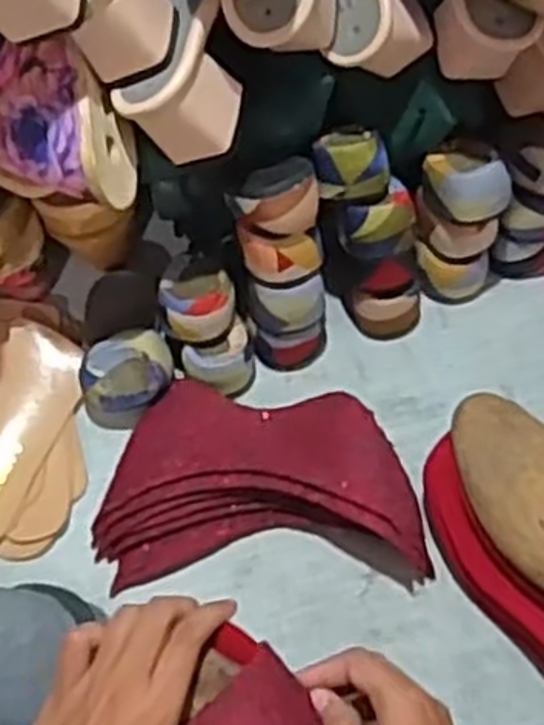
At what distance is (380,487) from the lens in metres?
0.62

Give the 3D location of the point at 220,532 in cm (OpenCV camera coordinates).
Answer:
(-3.3, 10.8, 65.3)

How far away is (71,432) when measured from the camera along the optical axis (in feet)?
2.24

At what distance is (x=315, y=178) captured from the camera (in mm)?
630

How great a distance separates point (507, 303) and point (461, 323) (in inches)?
1.49

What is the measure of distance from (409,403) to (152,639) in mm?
262

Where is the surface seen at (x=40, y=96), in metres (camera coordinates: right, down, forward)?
(-0.129, -0.148, 0.546)

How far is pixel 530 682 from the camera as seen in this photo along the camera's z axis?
62.3cm

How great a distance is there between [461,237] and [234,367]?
0.592 feet

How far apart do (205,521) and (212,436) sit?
0.05 m

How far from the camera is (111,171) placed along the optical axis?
1.827 ft

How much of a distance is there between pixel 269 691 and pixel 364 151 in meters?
0.32

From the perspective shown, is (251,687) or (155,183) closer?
(251,687)

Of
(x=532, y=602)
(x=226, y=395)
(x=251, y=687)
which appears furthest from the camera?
(x=226, y=395)

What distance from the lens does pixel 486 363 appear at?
720 millimetres

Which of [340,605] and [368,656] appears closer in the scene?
[368,656]

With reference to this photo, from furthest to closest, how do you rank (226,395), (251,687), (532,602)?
1. (226,395)
2. (532,602)
3. (251,687)

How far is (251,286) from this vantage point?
67.3 centimetres

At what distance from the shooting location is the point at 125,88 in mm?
553

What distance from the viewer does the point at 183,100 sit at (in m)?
0.55

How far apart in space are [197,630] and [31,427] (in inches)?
8.41

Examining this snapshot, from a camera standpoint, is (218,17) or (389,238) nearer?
(218,17)

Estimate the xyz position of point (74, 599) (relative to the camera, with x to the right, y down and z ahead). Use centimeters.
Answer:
(-12.3, 14.7, 63.7)
